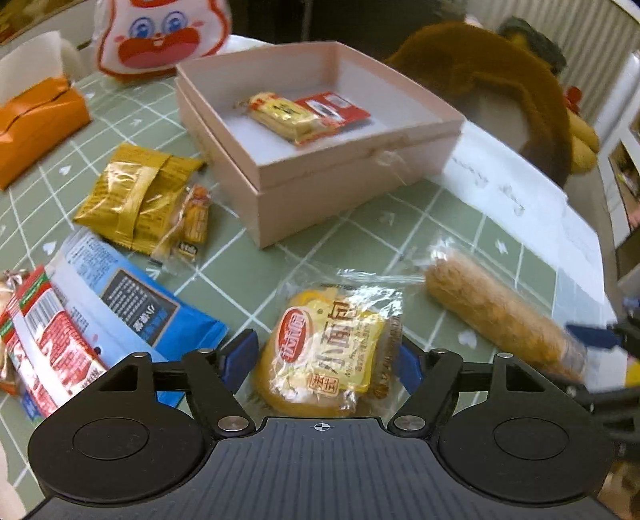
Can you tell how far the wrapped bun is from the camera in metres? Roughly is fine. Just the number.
0.13
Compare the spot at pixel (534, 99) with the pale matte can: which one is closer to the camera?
no pale matte can visible
